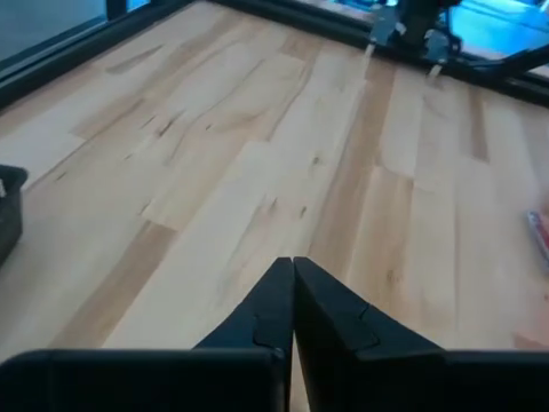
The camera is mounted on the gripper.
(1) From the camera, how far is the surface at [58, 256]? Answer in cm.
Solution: Its depth is about 25.7 cm.
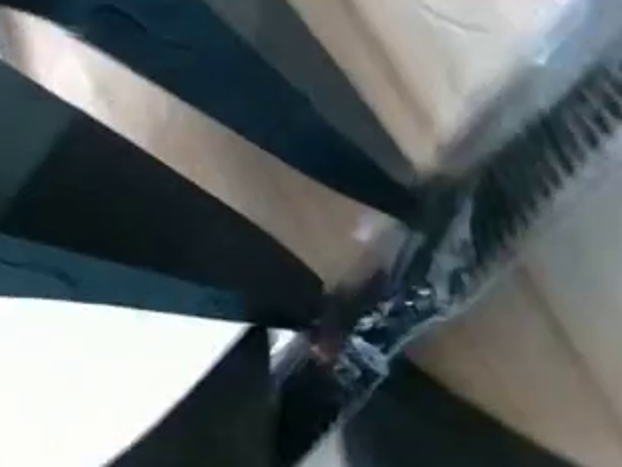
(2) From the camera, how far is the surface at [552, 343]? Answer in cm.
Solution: Its depth is about 9.1 cm.
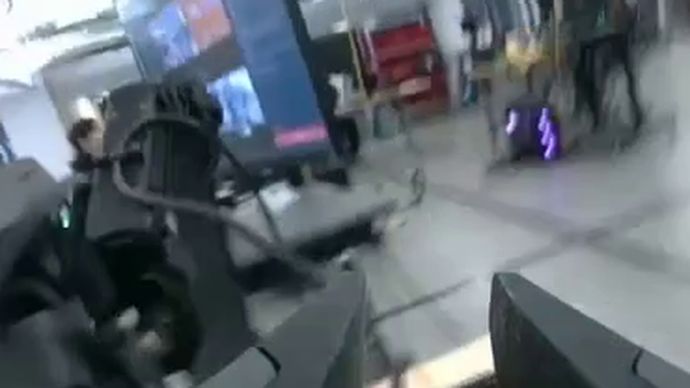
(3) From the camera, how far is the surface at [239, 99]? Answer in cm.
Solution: Its depth is about 102.1 cm.
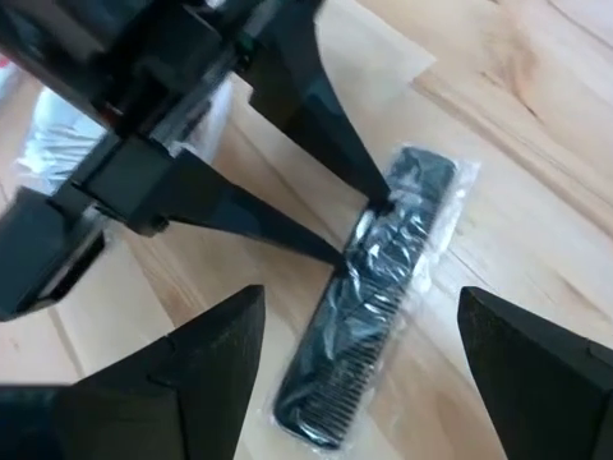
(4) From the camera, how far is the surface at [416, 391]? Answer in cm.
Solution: Its depth is about 14.7 cm.
